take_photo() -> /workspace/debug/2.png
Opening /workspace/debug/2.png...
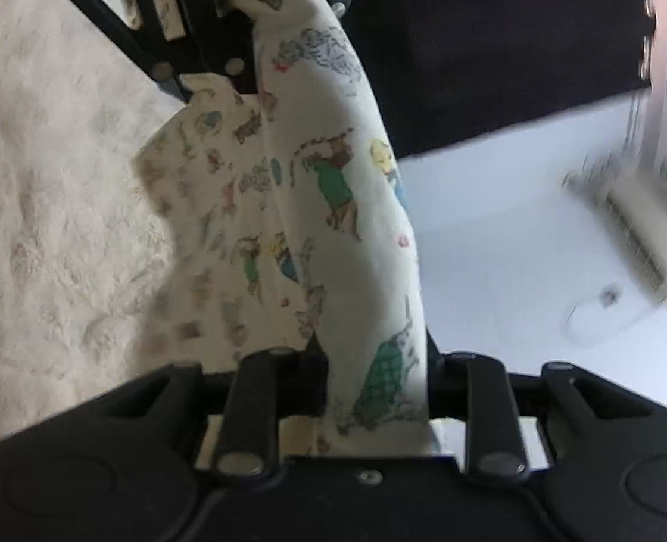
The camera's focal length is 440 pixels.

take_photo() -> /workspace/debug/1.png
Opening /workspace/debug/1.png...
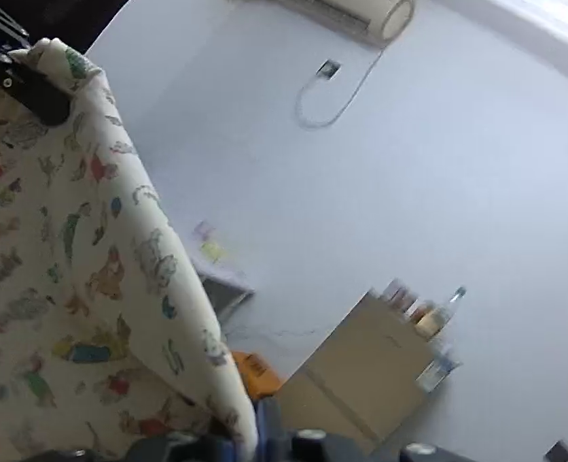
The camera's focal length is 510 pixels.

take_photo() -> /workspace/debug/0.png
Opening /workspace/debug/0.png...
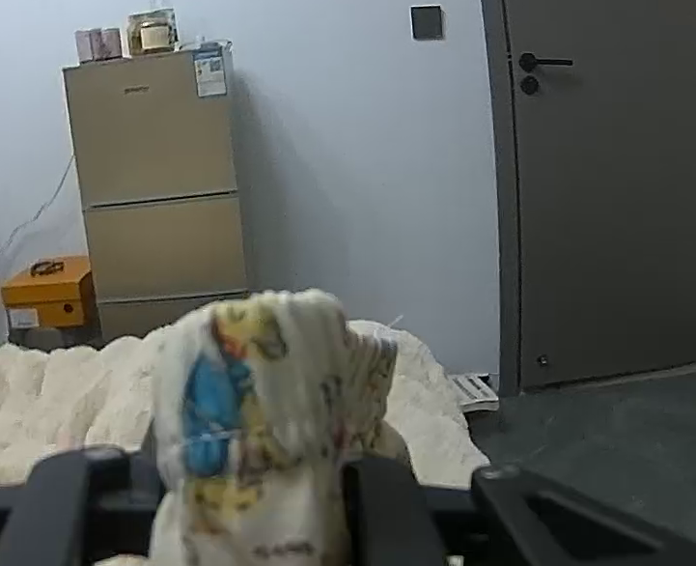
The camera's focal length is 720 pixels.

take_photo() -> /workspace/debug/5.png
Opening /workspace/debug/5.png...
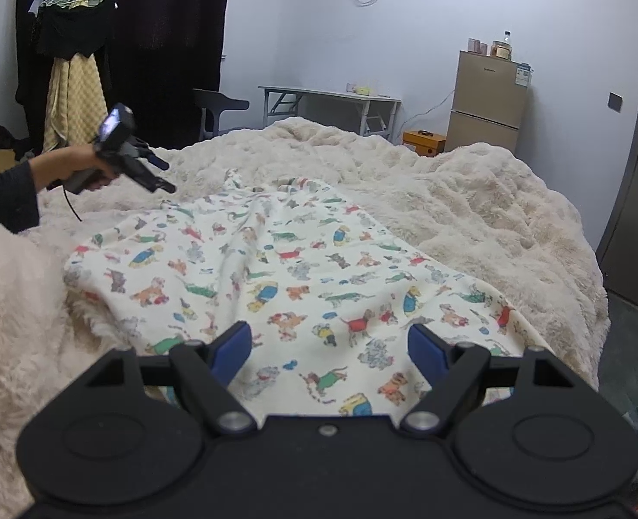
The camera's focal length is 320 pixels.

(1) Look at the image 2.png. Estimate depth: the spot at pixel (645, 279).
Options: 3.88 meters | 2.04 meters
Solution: 2.04 meters
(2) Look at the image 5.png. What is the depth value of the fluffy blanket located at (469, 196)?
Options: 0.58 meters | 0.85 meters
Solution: 0.58 meters
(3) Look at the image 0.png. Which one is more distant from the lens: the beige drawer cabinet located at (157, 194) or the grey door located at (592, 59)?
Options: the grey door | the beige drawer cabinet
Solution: the grey door
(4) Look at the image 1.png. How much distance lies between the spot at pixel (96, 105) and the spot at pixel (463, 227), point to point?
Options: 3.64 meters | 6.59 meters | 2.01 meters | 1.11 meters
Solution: 2.01 meters
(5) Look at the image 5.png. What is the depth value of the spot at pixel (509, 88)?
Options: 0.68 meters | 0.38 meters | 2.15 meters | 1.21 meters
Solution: 1.21 meters
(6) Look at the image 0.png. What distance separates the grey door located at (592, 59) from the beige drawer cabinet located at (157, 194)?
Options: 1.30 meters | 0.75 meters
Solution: 1.30 meters
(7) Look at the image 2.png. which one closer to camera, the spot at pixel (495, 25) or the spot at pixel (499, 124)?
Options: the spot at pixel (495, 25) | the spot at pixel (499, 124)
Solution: the spot at pixel (495, 25)
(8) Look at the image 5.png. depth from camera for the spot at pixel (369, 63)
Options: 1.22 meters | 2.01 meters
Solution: 2.01 meters
